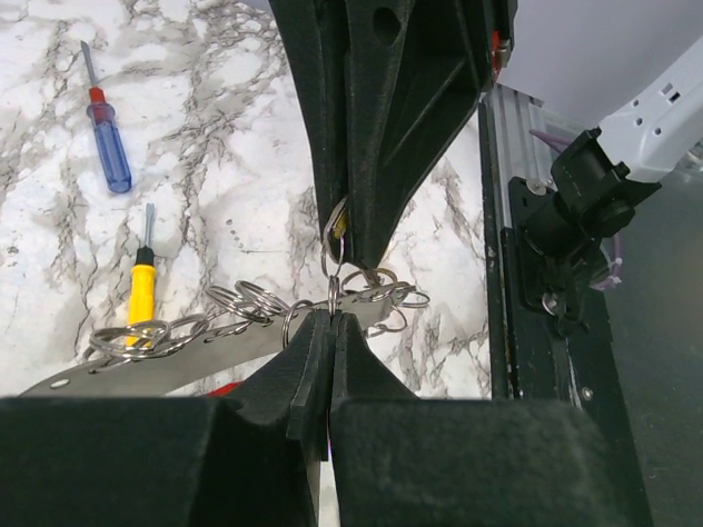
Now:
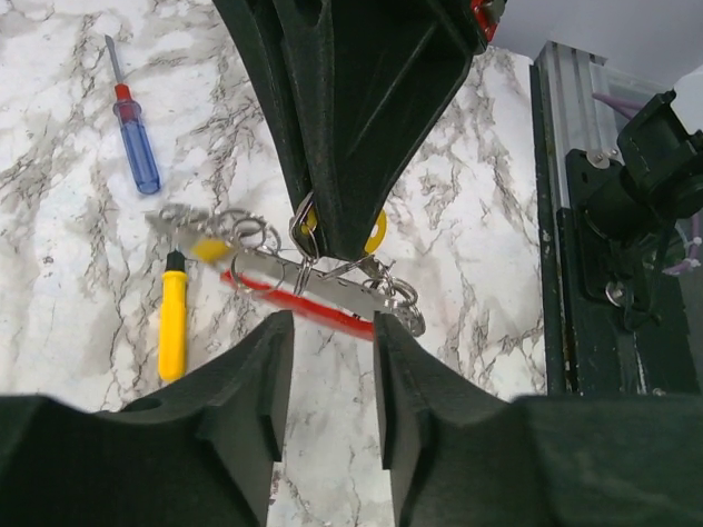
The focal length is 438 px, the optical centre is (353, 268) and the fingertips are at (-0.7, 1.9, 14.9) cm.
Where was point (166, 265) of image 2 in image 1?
[135, 259]
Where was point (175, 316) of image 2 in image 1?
[143, 308]
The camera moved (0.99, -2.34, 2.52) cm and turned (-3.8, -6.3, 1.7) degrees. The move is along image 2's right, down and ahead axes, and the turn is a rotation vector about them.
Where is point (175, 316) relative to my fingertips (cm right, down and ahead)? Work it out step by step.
In image 1: (143, 308)
Lens distortion: small
Corrected for the turn = (143, 308) rotated by (3.8, 6.3, -1.7) degrees = (201, 283)
Shift in y = 283 - 316 = -33 px
Pixels from centre = 283 - 268 = 15 px
Depth = (focal length * move down - pixels from centre * move ahead) / shift = (438 * (-2.34) - 15 * 2.52) / (-33) = (-1024.92 - 37.8) / (-33) = -1062.72 / (-33) = 32.2 cm
Right of the camera = (x - centre x) * depth / focal length = (175 - 353) * 32.2 / 438 = -13.1 cm
Down from the camera = (y - centre y) * depth / focal length = (316 - 268) * 32.2 / 438 = 3.5 cm
Offset = (right, down, depth) - fingertips = (-13.1, 3.5, 32.2) - (-0.7, 1.9, 14.9) = (-12.4, 1.6, 17.3) cm
Is that point where the fingertips would close? no
